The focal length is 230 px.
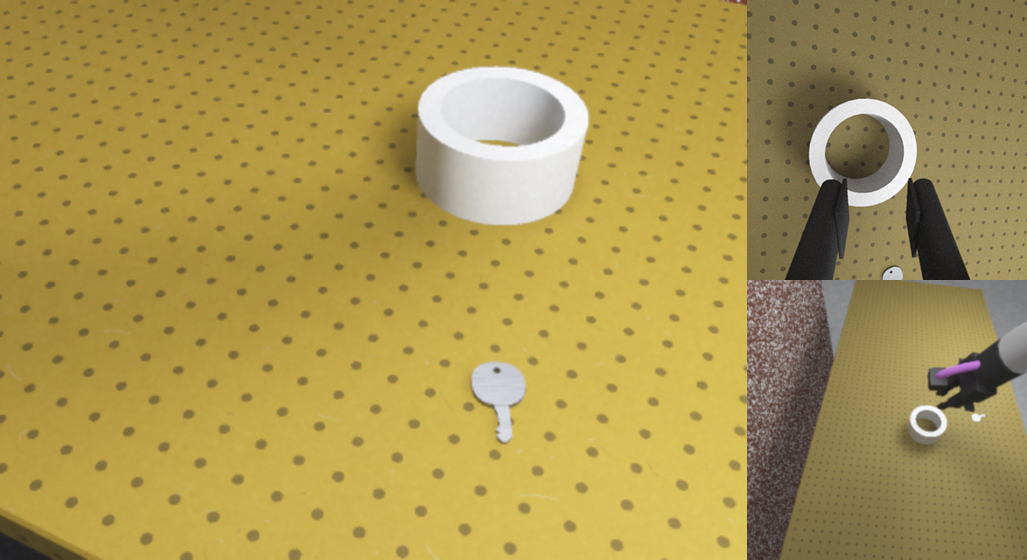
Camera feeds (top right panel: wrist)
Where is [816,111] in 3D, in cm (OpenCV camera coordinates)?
(-7.5, -3.0, 24.0)

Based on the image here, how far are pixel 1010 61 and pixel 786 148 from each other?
30.2 cm

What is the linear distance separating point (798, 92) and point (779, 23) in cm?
6.8

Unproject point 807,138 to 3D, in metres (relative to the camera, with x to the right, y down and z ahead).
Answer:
(-0.085, -0.001, 0.241)

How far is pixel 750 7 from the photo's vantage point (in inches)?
8.33

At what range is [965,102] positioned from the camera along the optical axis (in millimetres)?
292

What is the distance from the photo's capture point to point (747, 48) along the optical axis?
0.215 meters

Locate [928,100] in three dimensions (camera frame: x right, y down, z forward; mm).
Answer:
(51, -48, 277)

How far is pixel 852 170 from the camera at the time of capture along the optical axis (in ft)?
0.851

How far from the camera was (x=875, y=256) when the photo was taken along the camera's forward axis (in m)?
0.281

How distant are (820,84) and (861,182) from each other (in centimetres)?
11.4

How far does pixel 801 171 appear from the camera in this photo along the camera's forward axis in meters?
0.243

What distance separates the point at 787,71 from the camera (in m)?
0.227

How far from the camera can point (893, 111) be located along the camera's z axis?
0.215m

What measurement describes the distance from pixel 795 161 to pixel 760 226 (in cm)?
7.7

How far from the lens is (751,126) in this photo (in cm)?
22.4
